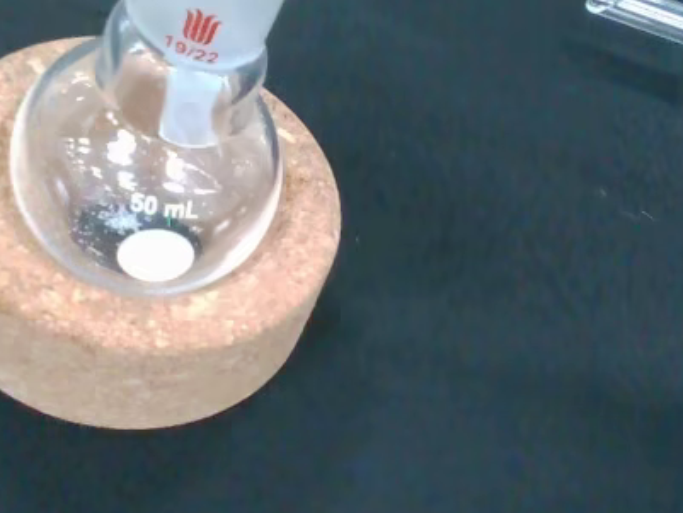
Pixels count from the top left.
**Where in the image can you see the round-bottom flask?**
(x=183, y=167)

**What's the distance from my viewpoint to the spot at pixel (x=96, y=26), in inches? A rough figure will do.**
Around 10 in

